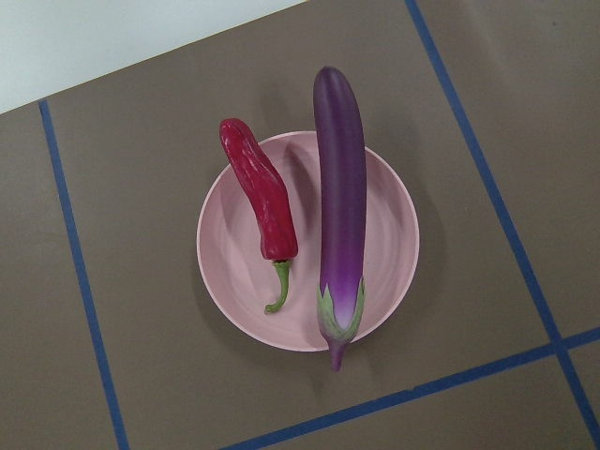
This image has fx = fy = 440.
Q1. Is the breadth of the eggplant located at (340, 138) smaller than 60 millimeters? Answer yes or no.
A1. yes

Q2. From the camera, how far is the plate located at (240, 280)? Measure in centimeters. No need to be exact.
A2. Estimated at 41 centimeters.

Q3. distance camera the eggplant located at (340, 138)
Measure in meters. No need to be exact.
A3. Maybe 0.36 meters.

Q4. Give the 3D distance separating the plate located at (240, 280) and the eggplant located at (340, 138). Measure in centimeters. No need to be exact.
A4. It comes to 16 centimeters.

